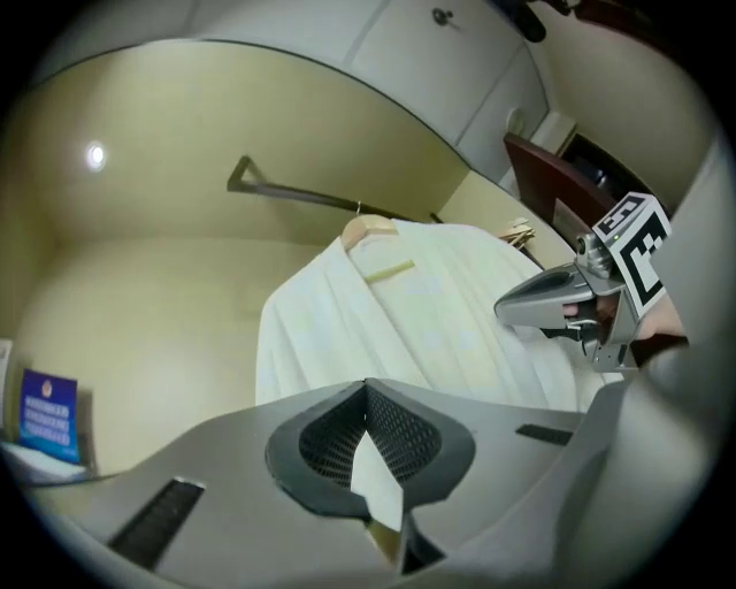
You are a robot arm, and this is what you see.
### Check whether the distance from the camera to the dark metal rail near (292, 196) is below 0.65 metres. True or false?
True.

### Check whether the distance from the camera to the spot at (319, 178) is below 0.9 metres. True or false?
True.

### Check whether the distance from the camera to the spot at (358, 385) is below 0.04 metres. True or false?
False.

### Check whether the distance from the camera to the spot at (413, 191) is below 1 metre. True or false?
True.

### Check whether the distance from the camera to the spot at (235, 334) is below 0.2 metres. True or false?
False.

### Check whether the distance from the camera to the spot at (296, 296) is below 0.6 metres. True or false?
True.

